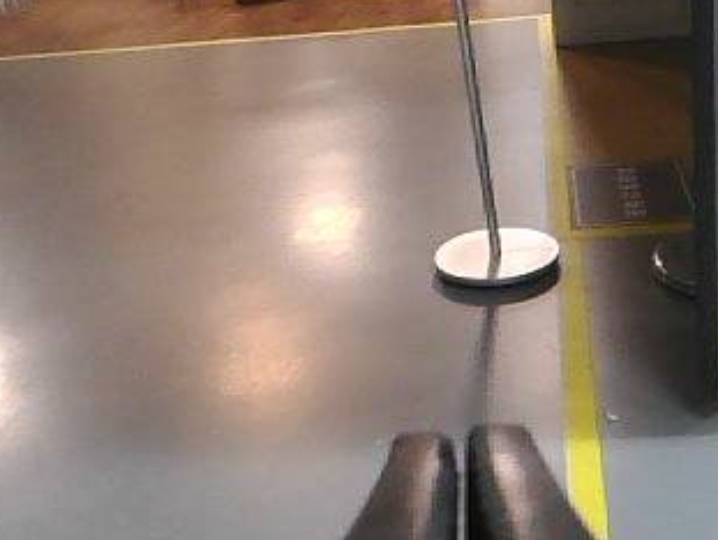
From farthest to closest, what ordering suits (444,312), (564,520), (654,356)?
(444,312)
(654,356)
(564,520)

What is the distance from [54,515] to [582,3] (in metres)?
3.053

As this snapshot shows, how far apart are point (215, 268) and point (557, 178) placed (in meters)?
0.901

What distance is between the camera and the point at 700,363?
1.745 m

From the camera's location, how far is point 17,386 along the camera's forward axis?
224.1 centimetres

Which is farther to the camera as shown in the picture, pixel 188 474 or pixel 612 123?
pixel 612 123

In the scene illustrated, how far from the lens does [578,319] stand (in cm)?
215.0

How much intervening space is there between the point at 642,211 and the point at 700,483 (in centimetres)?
109.7

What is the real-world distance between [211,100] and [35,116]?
0.633 m

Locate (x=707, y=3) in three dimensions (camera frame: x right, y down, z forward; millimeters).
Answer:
(470, -360, 1496)

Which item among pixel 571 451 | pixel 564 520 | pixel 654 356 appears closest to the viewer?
pixel 564 520

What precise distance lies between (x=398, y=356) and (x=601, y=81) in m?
1.899

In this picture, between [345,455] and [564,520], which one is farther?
[345,455]

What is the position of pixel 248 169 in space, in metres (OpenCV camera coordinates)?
(-0.314, -0.287, 3.277)

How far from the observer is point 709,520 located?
60.97 inches

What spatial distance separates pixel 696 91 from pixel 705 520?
598 mm

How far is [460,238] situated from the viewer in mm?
2515

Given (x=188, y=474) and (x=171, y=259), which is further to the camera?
(x=171, y=259)

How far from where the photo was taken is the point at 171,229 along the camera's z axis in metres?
2.910

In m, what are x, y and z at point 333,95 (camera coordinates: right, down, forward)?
(-0.087, -0.601, 3.925)

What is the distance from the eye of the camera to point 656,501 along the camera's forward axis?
1.607 meters

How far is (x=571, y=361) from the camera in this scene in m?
2.011

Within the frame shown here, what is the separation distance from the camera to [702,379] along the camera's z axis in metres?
1.760
